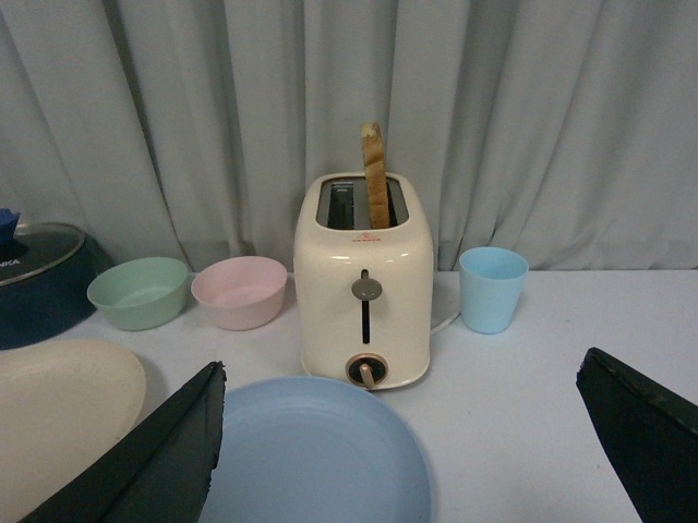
Tell me the width of the blue cup in the real world. (Unit: meters) Probably around 0.064 metres.
What's the biggest dimension of the blue cup, in meters? It comes to about 0.100 metres.
What is the distance between the camera and the blue cup, in meters? That's 0.465 metres.
How far away does the pink bowl sit from the point where this was shot, in meters? Around 0.582 metres.
